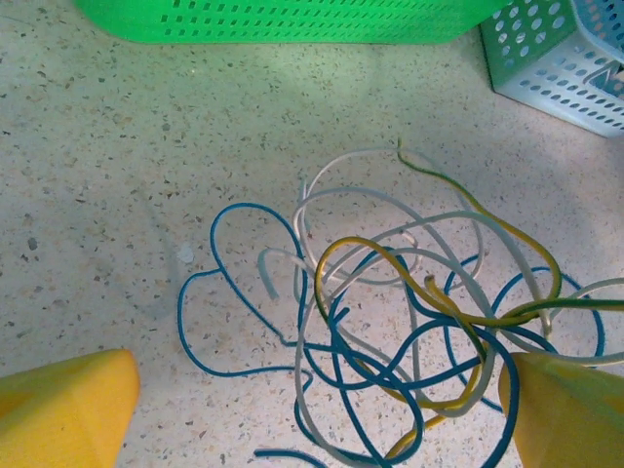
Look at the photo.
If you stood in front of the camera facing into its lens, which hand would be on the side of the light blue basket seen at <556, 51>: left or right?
left
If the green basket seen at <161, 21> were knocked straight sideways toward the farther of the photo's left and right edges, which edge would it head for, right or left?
right
